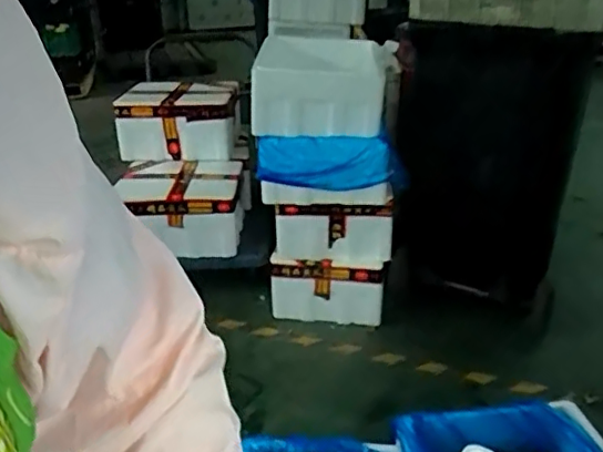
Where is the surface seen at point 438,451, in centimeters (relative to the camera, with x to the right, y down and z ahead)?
(29.5, 48.6, 135.7)

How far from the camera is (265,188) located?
1.702 metres

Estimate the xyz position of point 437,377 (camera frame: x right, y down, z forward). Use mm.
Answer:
(409, 456, 1898)

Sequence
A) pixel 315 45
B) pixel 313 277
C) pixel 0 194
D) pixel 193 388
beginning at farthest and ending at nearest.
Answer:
pixel 313 277 → pixel 315 45 → pixel 193 388 → pixel 0 194

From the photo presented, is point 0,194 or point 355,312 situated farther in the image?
point 355,312

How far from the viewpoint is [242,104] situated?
2.208 m

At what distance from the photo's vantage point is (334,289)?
1.950m

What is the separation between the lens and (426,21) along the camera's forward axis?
5.259 ft

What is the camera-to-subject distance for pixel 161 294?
0.359 meters

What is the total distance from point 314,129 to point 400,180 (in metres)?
0.290

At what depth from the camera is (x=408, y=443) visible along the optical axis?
1351mm

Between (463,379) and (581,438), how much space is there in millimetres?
528

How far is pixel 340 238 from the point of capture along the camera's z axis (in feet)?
6.149

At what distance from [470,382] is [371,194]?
65.2 centimetres

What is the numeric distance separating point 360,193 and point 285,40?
1.586 ft

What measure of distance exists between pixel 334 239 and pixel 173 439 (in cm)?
153.5

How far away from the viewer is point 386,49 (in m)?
2.162

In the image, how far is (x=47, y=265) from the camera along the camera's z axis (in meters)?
0.231

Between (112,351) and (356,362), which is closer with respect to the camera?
(112,351)

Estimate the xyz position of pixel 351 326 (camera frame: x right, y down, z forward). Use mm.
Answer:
(158, 315, 1975)

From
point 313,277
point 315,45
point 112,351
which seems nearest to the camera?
point 112,351

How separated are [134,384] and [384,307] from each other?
5.680ft
